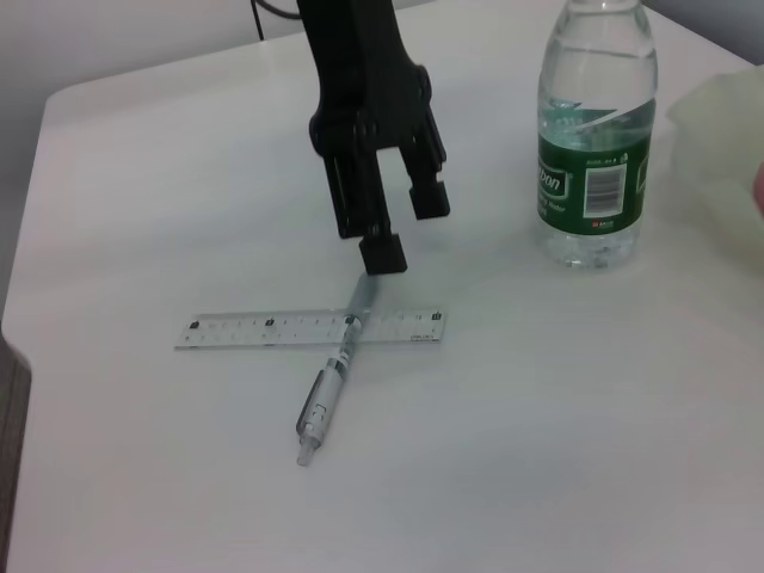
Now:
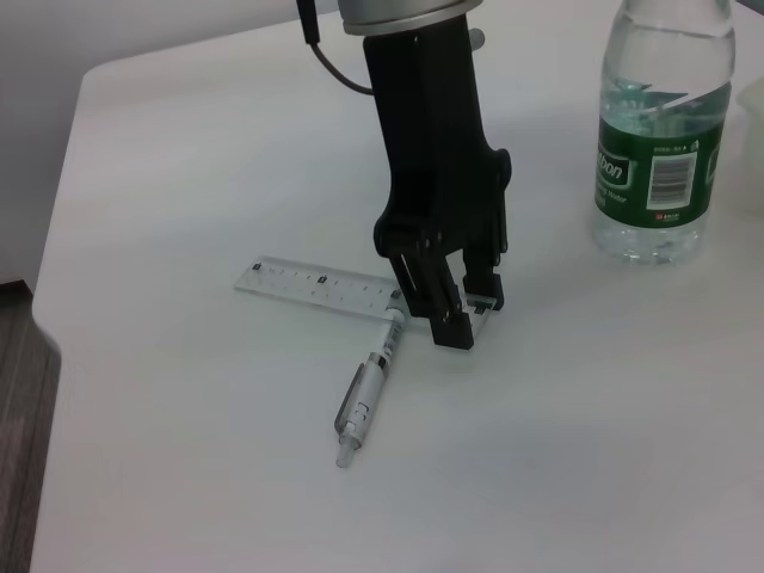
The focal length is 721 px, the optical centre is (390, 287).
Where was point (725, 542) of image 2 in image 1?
[655, 520]
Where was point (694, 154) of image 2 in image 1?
[623, 166]
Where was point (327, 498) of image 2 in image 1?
[288, 495]
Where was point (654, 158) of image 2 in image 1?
[588, 170]
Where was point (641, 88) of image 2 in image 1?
[573, 106]
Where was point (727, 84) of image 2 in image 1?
[652, 100]
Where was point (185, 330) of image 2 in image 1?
[150, 341]
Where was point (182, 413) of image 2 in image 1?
[147, 421]
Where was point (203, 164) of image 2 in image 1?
[166, 182]
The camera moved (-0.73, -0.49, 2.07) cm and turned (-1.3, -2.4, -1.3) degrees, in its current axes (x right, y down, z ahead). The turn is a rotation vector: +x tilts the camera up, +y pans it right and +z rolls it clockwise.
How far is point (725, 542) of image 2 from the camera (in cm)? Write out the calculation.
In image 1: (655, 520)
Lens distortion: small
With the camera's turn undone = (655, 520) rotated by (1.3, 2.4, 1.3) degrees = (683, 512)
Disparity in x = 683 − 725 = -42 px
Pixels from centre = 683 − 390 = 293 px
Depth = (focal length × move right − pixels from centre × move ahead) ÷ disparity = (721 × (-0.73) − 293 × 2.07) ÷ (-42) = (-526.33 − 606.51) ÷ (-42) = -1132.84 ÷ (-42) = 27.0 cm
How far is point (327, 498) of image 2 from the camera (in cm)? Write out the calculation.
In image 1: (288, 495)
Lens distortion: small
With the camera's turn undone = (288, 495) rotated by (1.3, 2.4, 1.3) degrees = (315, 474)
Disparity in y = 474 − 498 = -24 px
Pixels from centre = 474 − 287 = 187 px
Depth = (focal length × move down − pixels from centre × move ahead) ÷ disparity = (721 × (-0.49) − 187 × 2.07) ÷ (-24) = (-353.29 − 387.09) ÷ (-24) = -740.38 ÷ (-24) = 30.8 cm
